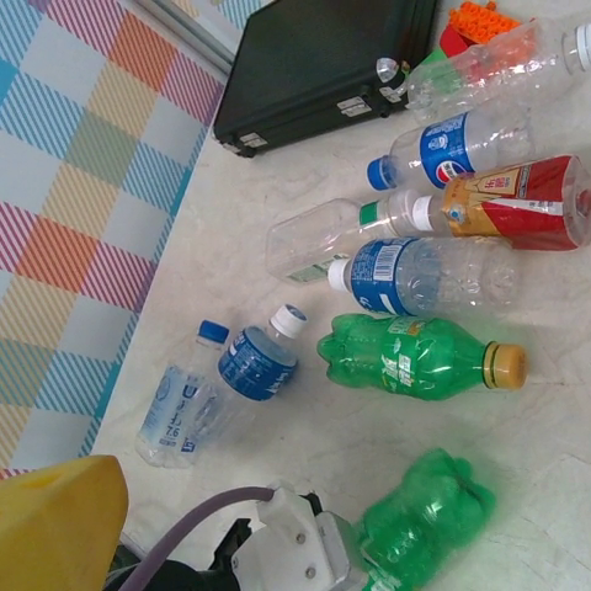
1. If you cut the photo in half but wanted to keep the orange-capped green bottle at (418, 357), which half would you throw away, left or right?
left
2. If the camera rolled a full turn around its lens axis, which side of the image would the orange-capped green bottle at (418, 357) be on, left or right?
right
